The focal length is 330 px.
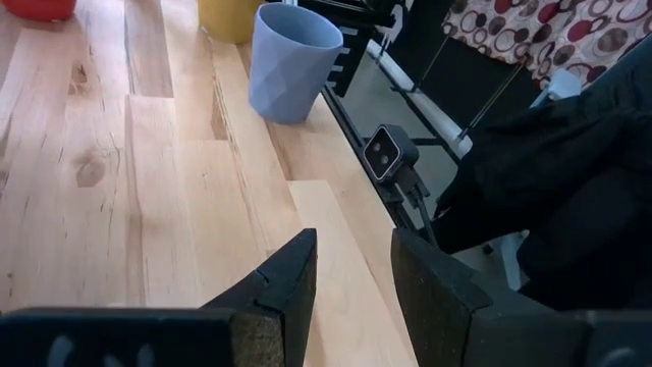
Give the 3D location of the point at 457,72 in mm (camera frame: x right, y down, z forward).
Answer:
(874, -766, 2214)

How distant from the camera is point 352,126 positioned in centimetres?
41.3

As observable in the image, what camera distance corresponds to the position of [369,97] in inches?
89.56

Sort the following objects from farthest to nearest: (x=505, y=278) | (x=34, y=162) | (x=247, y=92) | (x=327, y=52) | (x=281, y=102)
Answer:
(x=505, y=278), (x=247, y=92), (x=281, y=102), (x=327, y=52), (x=34, y=162)

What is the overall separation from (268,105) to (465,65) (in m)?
2.163

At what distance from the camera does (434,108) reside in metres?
2.364

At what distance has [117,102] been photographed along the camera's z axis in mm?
308

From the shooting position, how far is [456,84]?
7.286ft

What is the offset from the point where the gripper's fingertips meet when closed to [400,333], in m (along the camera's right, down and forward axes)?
(0.045, 0.092, 0.139)

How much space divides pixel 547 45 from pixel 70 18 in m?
2.049

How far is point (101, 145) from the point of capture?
10.65 inches

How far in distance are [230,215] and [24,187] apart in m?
0.139

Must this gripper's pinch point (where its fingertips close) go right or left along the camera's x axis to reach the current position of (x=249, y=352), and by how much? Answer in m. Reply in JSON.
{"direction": "left", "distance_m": 0.020}

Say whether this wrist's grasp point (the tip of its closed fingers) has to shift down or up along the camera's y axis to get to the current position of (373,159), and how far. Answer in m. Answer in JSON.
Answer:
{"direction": "up", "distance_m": 0.048}

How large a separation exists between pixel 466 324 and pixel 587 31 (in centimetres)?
203.9

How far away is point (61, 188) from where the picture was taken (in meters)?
0.235

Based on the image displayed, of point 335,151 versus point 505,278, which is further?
point 505,278

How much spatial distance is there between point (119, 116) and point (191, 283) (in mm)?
179

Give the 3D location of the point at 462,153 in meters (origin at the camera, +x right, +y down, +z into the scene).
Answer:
(0.841, -0.209, 2.071)

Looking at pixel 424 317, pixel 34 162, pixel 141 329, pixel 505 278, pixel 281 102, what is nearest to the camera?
pixel 141 329

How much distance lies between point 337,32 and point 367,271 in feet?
0.789

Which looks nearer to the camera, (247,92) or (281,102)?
(281,102)

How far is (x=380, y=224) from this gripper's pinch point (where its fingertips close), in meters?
0.212

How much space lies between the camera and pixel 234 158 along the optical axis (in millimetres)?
311

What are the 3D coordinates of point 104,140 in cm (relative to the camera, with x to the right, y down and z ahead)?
(-18.8, -3.9, 27.5)

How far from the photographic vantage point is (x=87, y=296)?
0.642 ft

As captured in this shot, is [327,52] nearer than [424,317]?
No
